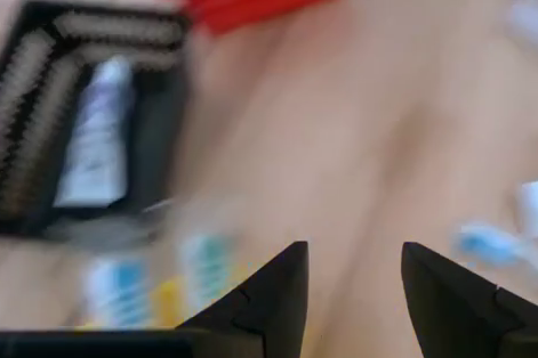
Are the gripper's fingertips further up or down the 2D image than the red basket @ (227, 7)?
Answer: Down.
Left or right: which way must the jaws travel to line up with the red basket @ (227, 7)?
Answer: Left.
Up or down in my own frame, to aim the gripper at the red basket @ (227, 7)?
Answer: Up.
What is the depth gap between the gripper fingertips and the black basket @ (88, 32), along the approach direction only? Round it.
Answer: Approximately 17 cm.
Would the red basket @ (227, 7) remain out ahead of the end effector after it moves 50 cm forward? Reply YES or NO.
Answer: NO.
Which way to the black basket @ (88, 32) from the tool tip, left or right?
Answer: Left.
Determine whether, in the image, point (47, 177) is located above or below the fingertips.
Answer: Above.
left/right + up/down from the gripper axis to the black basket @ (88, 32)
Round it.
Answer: Left: 17 cm and up: 8 cm.
